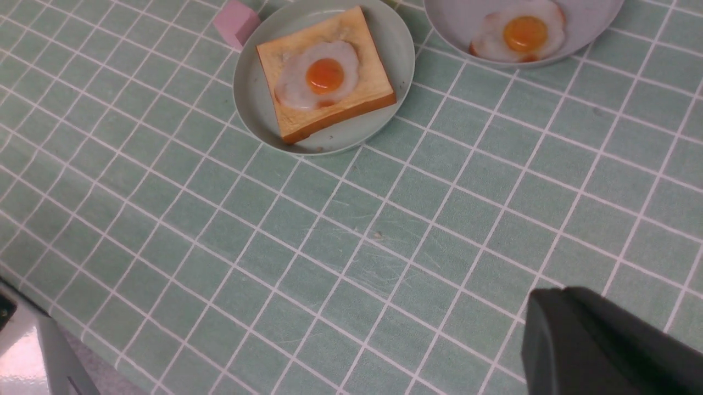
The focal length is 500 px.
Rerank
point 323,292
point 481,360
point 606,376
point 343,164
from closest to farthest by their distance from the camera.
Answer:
1. point 606,376
2. point 481,360
3. point 323,292
4. point 343,164

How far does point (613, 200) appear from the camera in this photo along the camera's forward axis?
1.343 feet

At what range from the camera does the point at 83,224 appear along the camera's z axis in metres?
0.519

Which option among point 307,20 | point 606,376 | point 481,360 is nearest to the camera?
point 606,376

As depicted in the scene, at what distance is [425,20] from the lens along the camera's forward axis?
0.512m

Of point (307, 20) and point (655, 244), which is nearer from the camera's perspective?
point (655, 244)

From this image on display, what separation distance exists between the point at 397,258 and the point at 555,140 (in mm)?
173

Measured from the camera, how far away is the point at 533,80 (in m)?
0.462

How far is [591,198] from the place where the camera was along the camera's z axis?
0.414 m

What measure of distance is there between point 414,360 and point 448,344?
0.030 metres

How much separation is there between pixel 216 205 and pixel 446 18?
0.968 ft

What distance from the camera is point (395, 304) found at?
420 millimetres

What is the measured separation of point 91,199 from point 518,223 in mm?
431

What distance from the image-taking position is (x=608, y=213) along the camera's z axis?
0.407 m

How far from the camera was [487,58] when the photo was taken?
1.539ft

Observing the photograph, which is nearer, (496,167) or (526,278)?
(526,278)

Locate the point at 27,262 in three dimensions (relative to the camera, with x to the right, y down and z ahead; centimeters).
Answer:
(-34.7, 5.8, 51.9)

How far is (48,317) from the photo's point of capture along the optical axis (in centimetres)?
49.3

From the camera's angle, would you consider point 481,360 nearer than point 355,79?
Yes

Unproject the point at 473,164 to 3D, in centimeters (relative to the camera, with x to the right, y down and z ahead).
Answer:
(10.0, -3.8, 44.7)

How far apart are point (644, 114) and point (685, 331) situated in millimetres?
181

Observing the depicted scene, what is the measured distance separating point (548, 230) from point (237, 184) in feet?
0.960

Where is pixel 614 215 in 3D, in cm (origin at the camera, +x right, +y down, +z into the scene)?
(20.4, 0.8, 40.5)
